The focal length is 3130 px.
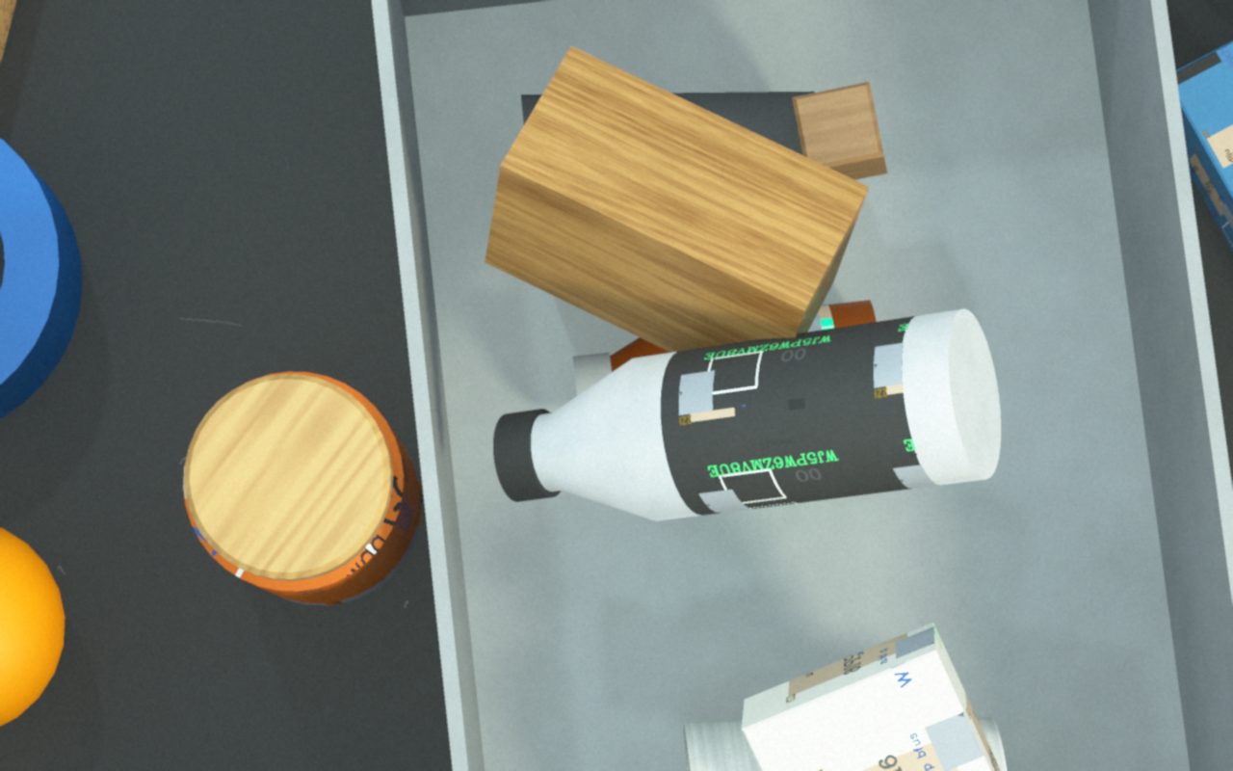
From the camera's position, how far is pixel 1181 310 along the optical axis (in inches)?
40.88

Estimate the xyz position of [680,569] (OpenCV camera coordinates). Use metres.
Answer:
(0.023, 0.066, 1.127)

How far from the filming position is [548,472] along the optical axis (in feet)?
3.396

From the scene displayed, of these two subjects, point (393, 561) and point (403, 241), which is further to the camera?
point (393, 561)

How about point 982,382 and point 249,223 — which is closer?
point 982,382

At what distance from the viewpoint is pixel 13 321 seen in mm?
1093

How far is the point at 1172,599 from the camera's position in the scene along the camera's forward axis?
111.4 cm

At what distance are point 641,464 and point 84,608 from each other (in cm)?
24.1

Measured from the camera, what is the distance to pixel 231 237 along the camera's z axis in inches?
45.07

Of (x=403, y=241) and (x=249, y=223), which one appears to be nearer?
(x=403, y=241)

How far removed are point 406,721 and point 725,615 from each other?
12.1cm

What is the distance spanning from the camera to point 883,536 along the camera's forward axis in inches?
44.41

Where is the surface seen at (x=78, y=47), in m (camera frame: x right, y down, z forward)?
(-0.198, -0.124, 1.153)

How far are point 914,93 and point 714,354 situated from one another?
18.5 cm

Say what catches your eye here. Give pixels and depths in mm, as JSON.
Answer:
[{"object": "block", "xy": [667, 214], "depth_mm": 996}]

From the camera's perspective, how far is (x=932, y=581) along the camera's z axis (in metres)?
1.126

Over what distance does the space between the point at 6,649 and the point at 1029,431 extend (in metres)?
0.370

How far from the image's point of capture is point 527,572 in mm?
1127
